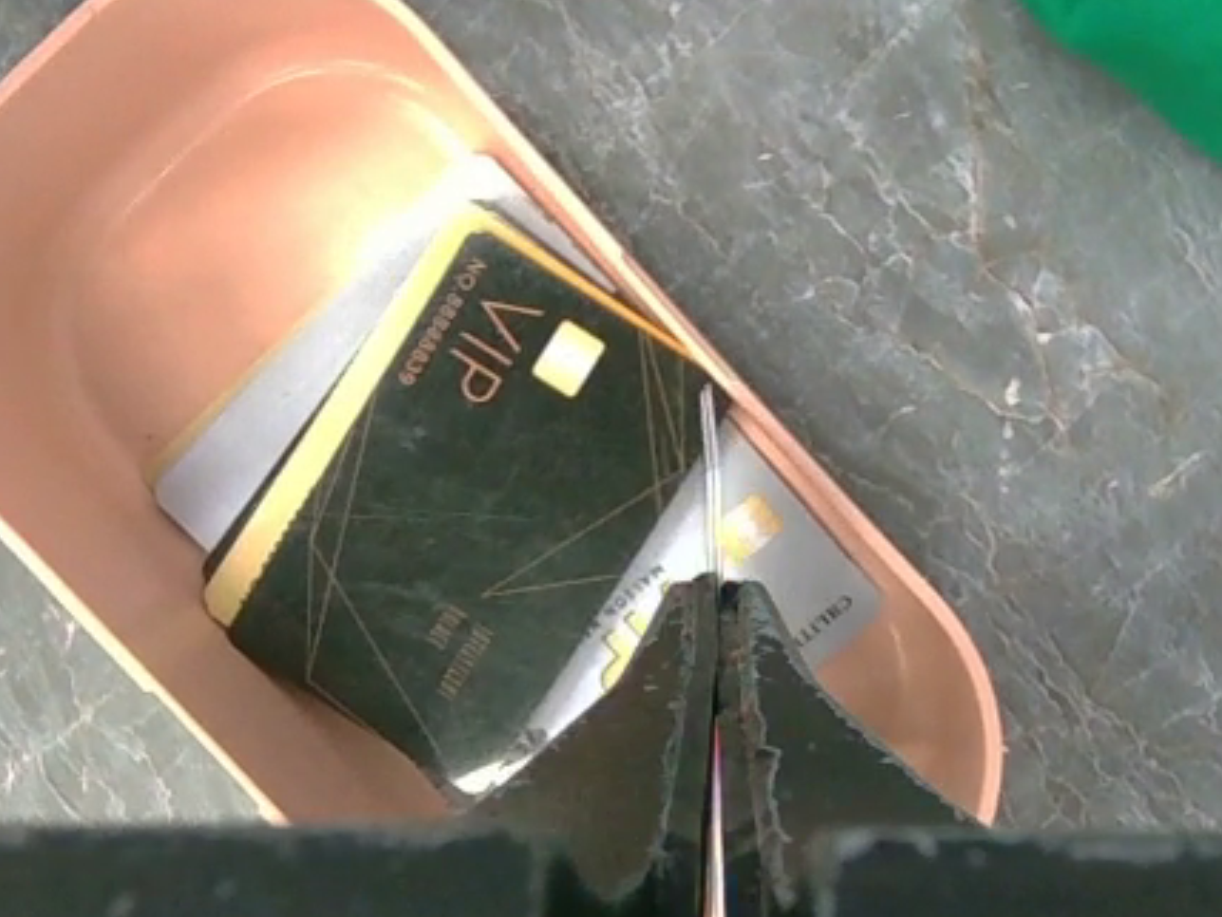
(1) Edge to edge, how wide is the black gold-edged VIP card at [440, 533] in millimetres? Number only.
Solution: 59
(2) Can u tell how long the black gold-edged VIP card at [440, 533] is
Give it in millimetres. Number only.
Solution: 85
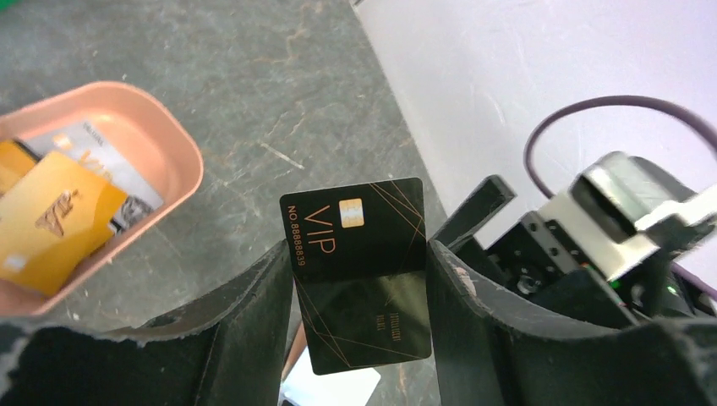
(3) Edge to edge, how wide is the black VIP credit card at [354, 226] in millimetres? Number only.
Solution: 36
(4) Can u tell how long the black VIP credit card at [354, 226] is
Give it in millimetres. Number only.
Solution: 52
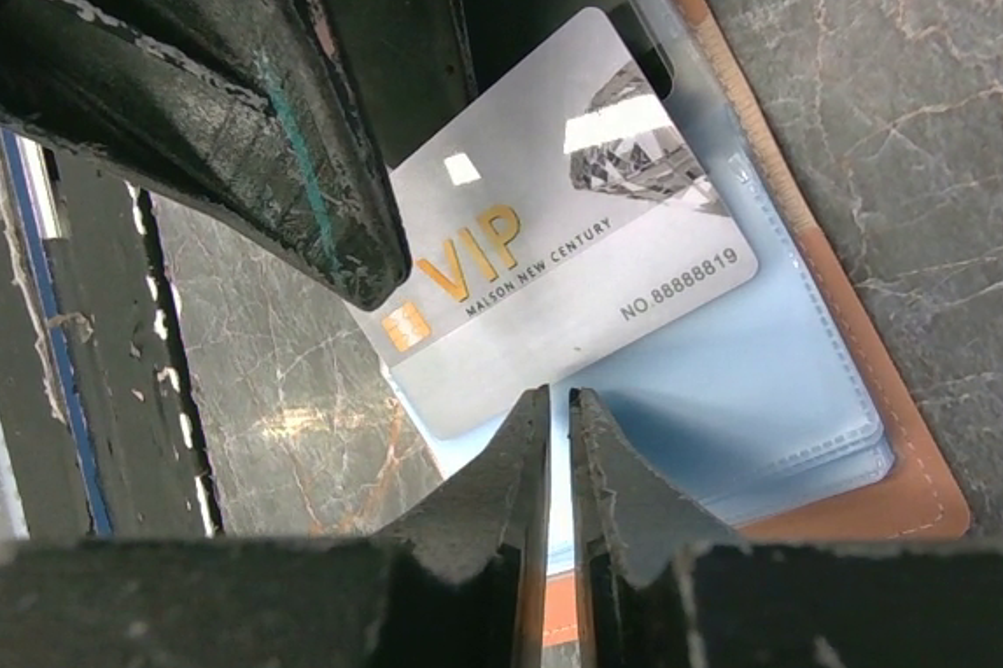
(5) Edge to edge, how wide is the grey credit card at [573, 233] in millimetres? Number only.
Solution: 53
